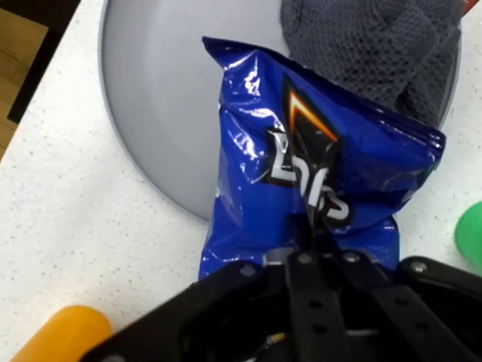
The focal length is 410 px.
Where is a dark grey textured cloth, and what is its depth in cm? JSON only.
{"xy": [377, 43], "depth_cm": 22.5}
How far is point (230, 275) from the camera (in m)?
0.116
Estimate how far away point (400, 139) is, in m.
0.148
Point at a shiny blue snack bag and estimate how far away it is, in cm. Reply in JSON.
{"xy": [322, 151], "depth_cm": 14.9}
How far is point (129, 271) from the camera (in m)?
0.348
